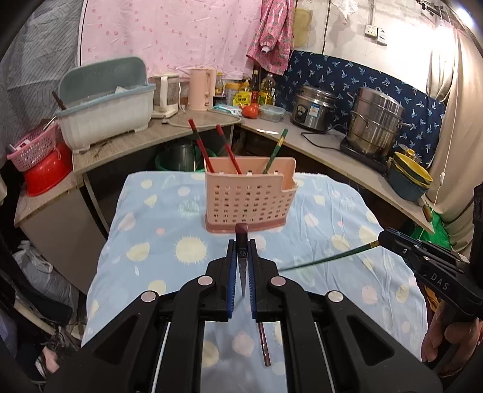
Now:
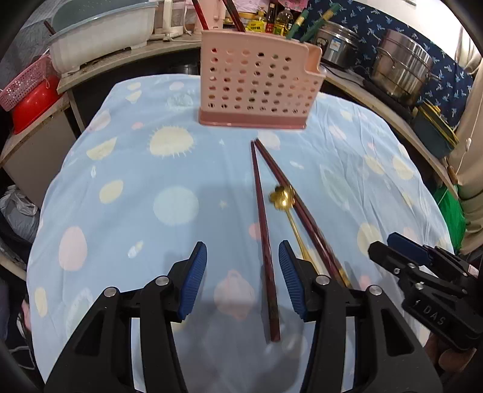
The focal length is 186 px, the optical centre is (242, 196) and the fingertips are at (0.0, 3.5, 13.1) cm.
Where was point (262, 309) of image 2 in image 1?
[259, 350]
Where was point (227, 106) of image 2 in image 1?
[227, 221]
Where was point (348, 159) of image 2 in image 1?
[317, 245]
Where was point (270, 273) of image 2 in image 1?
[261, 329]
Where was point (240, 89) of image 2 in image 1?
[235, 210]
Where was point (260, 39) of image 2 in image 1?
[248, 178]
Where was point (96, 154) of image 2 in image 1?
[136, 257]
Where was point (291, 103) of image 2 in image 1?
[273, 212]
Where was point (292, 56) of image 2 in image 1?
[271, 183]
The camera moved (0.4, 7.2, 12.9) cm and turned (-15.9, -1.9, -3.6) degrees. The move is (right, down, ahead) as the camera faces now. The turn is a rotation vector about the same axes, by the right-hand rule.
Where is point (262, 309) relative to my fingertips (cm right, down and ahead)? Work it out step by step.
Match in image 1: (259, 350)
Lens distortion: too large to triangulate
Depth by eye ~ 13.6 cm
Right of the camera ~ 1.8 cm
Down from the camera ~ 9.6 cm
Offset = (right, down, depth) - fingertips = (1.8, 9.6, 13.6) - (0.0, 3.5, 13.1) = (1.8, 6.1, 0.5) cm
Between the fingers? no
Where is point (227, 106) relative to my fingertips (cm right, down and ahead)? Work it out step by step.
Match in image 1: (227, 221)
Lens distortion: too large to triangulate
Depth by eye ~ 24.6 cm
Right of the camera ~ -2.1 cm
Down from the camera ~ -12.9 cm
Offset = (right, down, depth) - fingertips = (-2.1, -12.9, 24.6) - (0.0, 3.5, 13.1) = (-2.1, -16.4, 11.5) cm
Between the fingers? no
